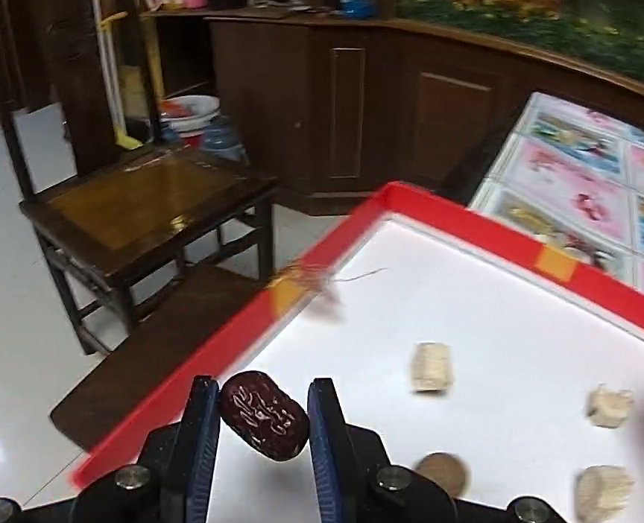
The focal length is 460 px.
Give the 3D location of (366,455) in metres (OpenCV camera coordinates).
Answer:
(0.010, 0.038, 0.086)

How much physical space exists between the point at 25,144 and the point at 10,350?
1859mm

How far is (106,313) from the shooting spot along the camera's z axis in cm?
125.4

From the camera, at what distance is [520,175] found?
1.356ft

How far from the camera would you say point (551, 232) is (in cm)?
34.8

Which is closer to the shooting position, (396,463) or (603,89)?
(396,463)

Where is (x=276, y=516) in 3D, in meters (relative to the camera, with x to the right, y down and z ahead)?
(-0.015, 0.100, 0.160)

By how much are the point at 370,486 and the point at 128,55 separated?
2.132 meters

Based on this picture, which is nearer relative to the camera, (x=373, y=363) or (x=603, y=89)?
(x=373, y=363)

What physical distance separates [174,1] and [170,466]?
1906 millimetres

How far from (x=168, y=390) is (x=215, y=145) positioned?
1.533 m

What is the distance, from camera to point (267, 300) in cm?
21.7

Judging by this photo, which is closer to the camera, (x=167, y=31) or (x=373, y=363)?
(x=373, y=363)

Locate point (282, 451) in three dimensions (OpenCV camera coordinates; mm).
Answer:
(-10, 51, 115)

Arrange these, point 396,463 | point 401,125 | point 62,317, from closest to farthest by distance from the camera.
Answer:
point 396,463 < point 62,317 < point 401,125

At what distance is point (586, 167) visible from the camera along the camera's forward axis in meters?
0.465

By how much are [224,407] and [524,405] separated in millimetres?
161

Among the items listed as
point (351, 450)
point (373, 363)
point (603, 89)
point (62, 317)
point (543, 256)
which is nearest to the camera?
point (351, 450)

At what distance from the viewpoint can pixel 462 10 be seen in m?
1.248

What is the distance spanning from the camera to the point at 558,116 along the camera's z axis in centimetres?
58.1

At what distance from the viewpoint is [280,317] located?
23.1 cm

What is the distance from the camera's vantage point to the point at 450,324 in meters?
0.250

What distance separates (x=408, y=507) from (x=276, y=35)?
153.9 cm
